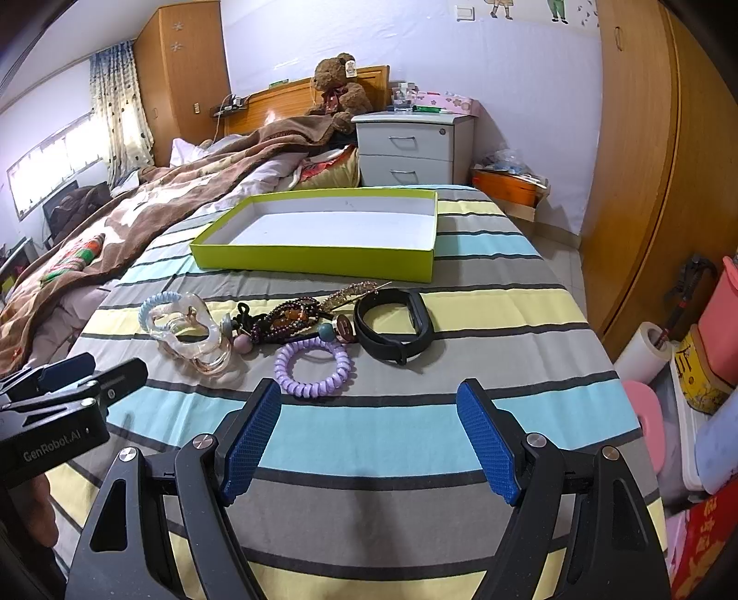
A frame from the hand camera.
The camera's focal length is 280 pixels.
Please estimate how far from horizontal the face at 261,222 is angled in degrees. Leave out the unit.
3
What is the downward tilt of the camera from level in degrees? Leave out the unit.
41
